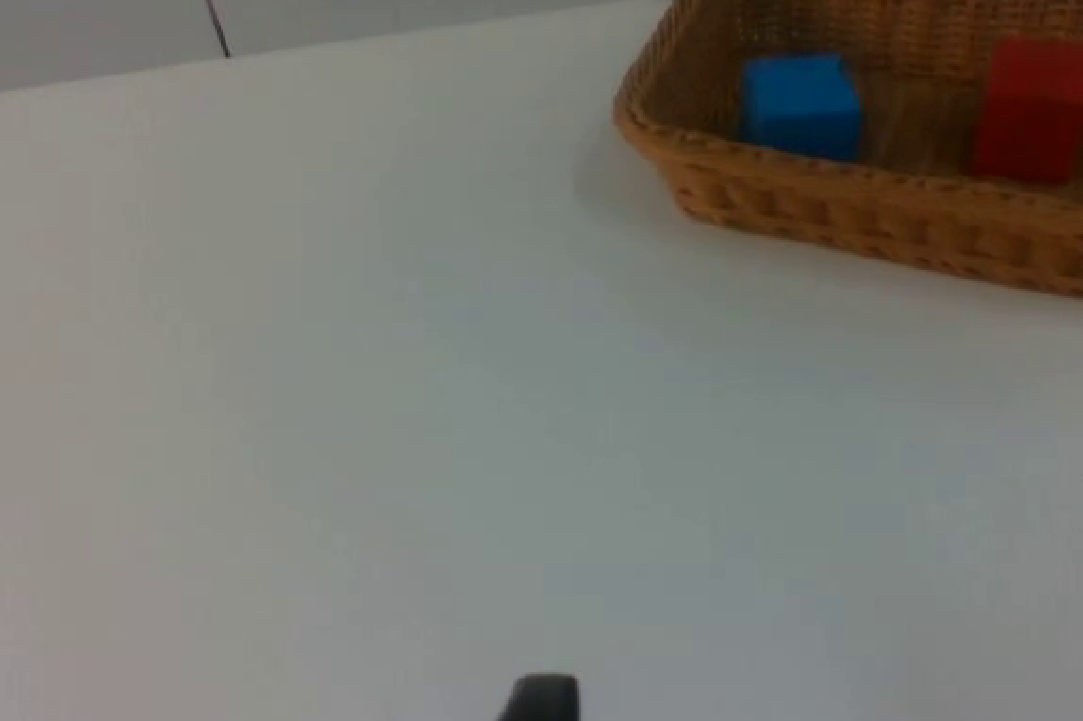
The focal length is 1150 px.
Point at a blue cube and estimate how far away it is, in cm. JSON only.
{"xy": [802, 110], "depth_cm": 55.7}
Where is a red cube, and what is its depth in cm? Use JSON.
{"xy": [1038, 91], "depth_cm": 55.8}
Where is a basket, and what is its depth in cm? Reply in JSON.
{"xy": [916, 27], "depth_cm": 64.3}
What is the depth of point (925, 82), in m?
0.655
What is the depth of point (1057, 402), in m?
0.516
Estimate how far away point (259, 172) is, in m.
0.645
